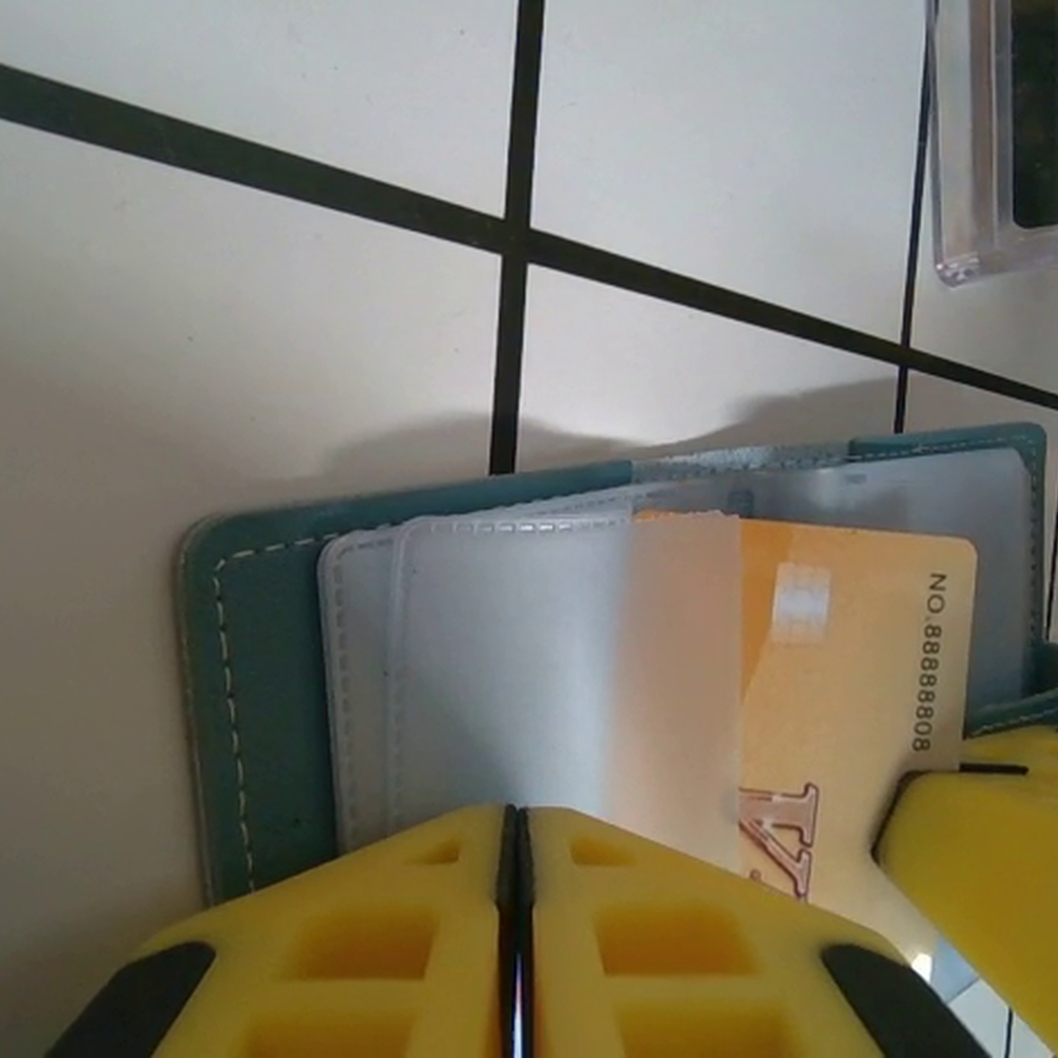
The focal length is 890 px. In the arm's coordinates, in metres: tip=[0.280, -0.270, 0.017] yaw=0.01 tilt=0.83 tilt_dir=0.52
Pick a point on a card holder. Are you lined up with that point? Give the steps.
Card holder: pixel (250, 657)
Going straight down, the gripper lands at: (454, 818)
Error right in the picture ≈ -0.025 m
Error up in the picture ≈ 0.023 m
Picture right, in the arm's axes = (cos(yaw), sin(yaw)) = (cos(0.01), sin(0.01)) = (1.000, 0.010)
Picture up, in the arm's axes = (-sin(yaw), cos(yaw)) = (-0.010, 1.000)
Move = error right × picture right + error up × picture up = -0.025 × (1.000, 0.010) + 0.023 × (-0.010, 1.000) = (-0.025, 0.023) m
Target = tip + move = (0.280, -0.270) + (-0.025, 0.023) = (0.255, -0.247) m
Length of the move = √((-0.025)² + 0.023²) = 0.034 m
Lined up (within 0.02 m)? 0.034 ≥ 0.02, so no
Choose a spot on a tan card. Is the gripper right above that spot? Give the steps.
Tan card: pixel (834, 657)
Going straight down, the gripper lands at: (454, 818)
Error right in the picture ≈ 0.050 m
Error up in the picture ≈ 0.013 m
Picture right, in the arm's axes = (cos(yaw), sin(yaw)) = (cos(0.01), sin(0.01)) = (1.000, 0.010)
Picture up, in the arm's axes = (-sin(yaw), cos(yaw)) = (-0.010, 1.000)
Move = error right × picture right + error up × picture up = 0.050 × (1.000, 0.010) + 0.013 × (-0.010, 1.000) = (0.050, 0.013) m
Target = tip + move = (0.280, -0.270) + (0.050, 0.013) = (0.330, -0.257) m
Length of the move = √(0.050² + 0.013²) = 0.052 m
Lined up (within 0.02 m)? 0.052 ≥ 0.02, so no
